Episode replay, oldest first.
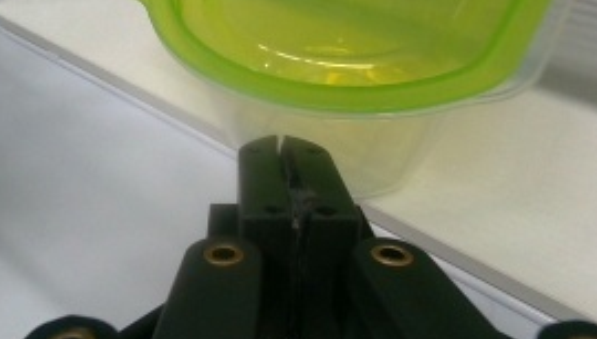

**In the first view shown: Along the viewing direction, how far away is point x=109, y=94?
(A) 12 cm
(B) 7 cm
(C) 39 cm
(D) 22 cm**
(D)

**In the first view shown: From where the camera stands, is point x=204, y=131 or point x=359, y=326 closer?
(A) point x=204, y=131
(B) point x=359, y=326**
(B)

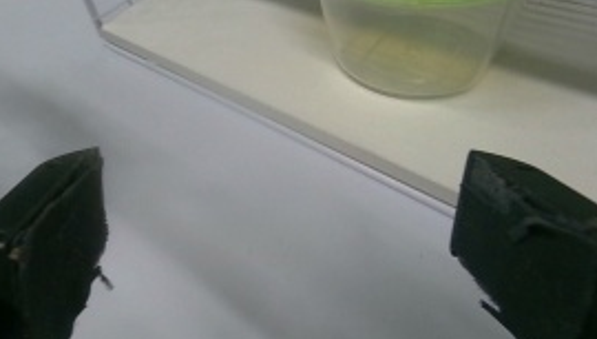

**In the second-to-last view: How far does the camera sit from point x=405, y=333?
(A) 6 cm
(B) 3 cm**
(A)

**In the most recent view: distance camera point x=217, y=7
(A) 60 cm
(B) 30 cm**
(B)

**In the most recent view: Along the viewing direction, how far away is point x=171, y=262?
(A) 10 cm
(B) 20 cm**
(B)

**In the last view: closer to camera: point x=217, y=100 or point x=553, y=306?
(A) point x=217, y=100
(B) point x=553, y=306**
(B)

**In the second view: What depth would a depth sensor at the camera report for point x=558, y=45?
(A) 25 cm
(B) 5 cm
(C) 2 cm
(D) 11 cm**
(A)

